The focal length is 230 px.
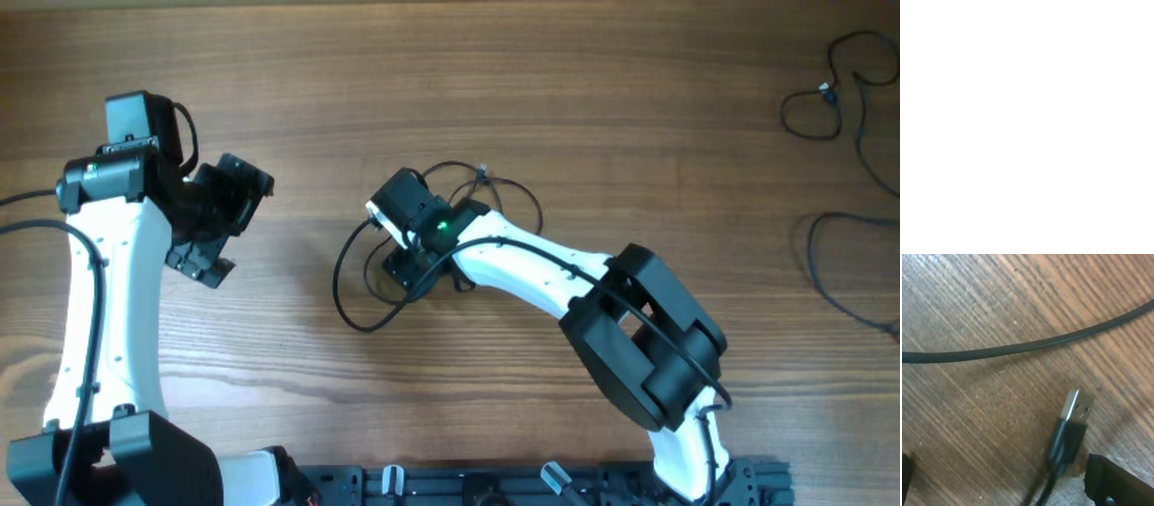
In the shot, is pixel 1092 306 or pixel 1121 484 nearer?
pixel 1121 484

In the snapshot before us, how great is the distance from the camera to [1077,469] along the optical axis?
0.105 m

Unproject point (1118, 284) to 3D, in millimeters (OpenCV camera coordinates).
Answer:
(37, -40, 101)

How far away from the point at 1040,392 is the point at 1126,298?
0.053 m

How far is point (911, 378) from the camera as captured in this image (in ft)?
0.297

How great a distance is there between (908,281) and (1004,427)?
0.232 ft

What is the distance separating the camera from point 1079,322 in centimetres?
10.0

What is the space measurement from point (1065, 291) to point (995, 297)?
0.029 metres

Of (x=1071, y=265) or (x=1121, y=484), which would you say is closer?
(x=1121, y=484)

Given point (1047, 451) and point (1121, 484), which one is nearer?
point (1121, 484)

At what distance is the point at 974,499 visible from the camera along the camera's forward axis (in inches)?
3.90

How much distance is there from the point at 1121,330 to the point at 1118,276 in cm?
2.2

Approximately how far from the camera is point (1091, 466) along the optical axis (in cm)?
9.5

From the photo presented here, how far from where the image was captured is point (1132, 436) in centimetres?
10.8

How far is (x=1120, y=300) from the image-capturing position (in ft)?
0.334

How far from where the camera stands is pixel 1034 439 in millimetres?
101

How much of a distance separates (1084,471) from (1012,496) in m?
0.034

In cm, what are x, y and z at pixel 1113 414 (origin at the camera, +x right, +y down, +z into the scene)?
(3.7, 1.5, 10.6)

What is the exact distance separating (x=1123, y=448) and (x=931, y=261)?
0.370 ft

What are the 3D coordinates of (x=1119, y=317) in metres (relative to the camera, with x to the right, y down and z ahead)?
(0.038, -0.026, 0.102)

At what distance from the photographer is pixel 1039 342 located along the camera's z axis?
0.097 metres
